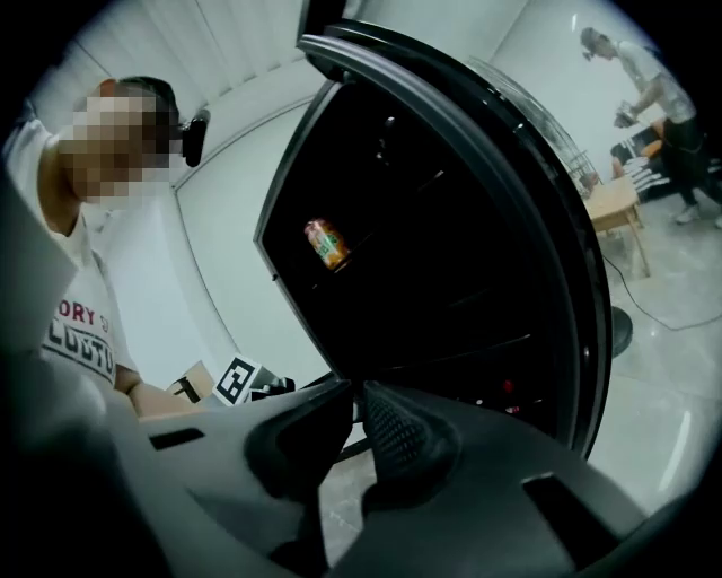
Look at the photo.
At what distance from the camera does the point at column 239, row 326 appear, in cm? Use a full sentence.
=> Looking through the camera, the point at column 239, row 326 is about 96.3 cm away.
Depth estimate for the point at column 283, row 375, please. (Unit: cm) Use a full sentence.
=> The point at column 283, row 375 lies at roughly 96.5 cm from the camera.
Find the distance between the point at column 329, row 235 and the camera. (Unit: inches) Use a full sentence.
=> The distance from the camera to the point at column 329, row 235 is 12.2 in.
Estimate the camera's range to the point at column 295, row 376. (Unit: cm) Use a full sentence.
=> The depth of the point at column 295, row 376 is 96.6 cm.
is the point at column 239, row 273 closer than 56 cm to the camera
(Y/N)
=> N
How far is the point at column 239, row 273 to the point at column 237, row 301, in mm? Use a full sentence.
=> The straight-line distance between the point at column 239, row 273 and the point at column 237, row 301 is 184 mm.
